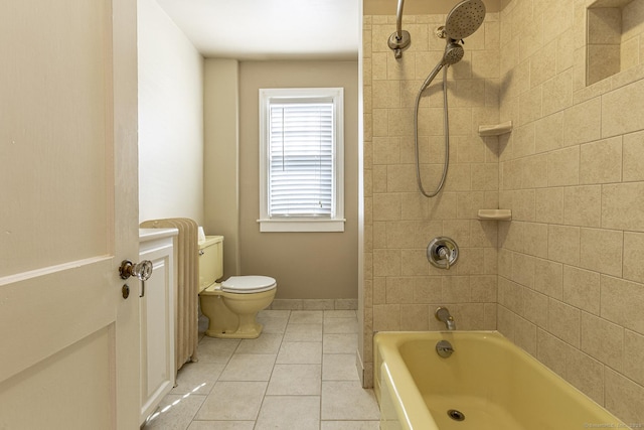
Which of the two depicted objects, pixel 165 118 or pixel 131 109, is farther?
pixel 165 118

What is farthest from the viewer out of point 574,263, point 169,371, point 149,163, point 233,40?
point 233,40

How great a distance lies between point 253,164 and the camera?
311 centimetres

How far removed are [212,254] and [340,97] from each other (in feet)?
6.34

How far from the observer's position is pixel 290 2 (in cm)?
221

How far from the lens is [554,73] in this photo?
127cm

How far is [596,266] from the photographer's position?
42.6 inches

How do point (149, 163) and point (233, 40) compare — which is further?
point (233, 40)

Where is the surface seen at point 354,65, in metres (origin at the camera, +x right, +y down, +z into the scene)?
(0.33, -1.48, 3.06)

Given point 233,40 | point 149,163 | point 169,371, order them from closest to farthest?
point 169,371 → point 149,163 → point 233,40

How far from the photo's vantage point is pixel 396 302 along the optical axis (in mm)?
1713

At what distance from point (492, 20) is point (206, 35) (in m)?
2.19

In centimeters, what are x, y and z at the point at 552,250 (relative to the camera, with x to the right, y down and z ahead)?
(97, 15, 129)

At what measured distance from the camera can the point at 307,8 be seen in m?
2.26

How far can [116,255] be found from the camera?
31.2 inches

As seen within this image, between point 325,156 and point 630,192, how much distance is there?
2396 millimetres

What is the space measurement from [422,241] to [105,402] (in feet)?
4.86

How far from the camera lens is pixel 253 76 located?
10.1 ft

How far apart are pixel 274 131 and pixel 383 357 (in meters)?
2.39

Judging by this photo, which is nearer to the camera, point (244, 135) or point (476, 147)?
point (476, 147)

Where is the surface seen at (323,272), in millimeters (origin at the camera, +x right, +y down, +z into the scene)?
(15, 581, 3105)

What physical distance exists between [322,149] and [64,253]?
2.61 m

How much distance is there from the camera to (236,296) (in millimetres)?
2328
